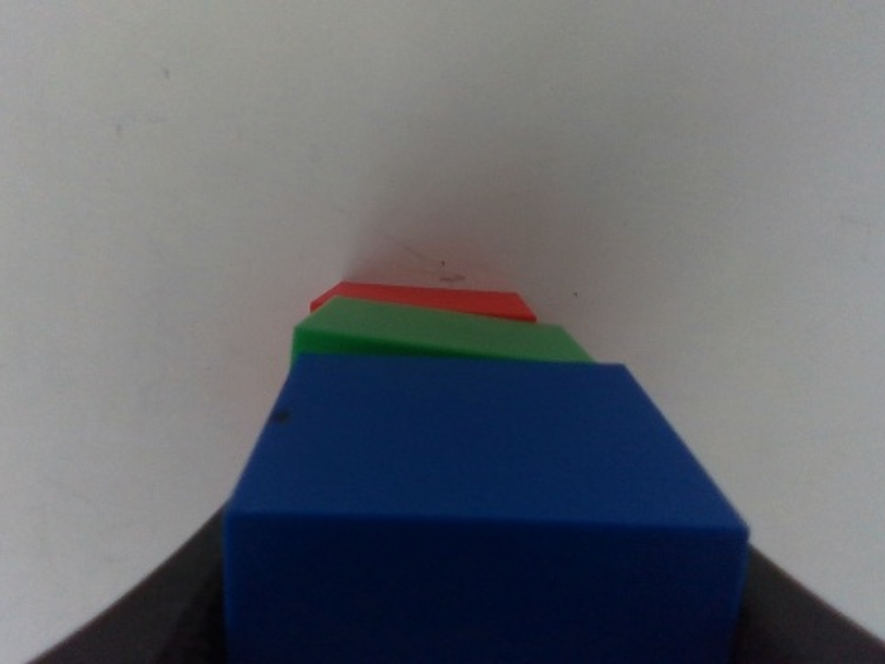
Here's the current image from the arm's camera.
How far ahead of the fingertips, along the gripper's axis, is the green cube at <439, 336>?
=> Approximately 4.4 centimeters.
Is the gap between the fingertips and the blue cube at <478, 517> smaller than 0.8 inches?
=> no
